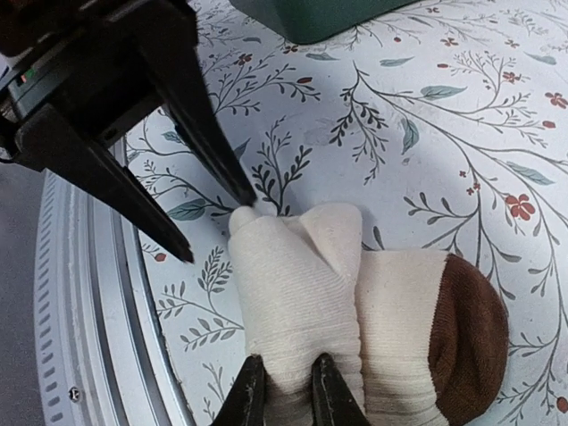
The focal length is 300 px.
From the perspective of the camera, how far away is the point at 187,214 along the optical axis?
0.177m

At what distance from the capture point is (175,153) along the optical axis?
0.697ft

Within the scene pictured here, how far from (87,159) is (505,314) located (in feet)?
0.510

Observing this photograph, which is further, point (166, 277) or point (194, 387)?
point (166, 277)

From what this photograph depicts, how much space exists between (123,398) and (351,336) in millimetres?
131

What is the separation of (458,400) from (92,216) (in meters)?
0.259

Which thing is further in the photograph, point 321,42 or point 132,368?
point 321,42

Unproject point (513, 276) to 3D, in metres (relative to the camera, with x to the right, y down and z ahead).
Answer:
(0.097, 0.027, 0.102)

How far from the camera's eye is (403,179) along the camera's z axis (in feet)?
0.468

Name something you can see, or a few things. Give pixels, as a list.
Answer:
- socks (355, 293)

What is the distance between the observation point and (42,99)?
7.3 centimetres

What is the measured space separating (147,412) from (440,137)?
0.697 feet

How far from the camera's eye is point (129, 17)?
8.3cm

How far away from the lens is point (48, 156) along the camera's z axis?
0.078 meters

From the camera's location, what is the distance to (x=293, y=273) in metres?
0.092

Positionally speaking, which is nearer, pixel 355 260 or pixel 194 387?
pixel 355 260

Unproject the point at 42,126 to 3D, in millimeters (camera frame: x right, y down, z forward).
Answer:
(-78, -28, 74)

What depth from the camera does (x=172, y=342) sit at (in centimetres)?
13.8
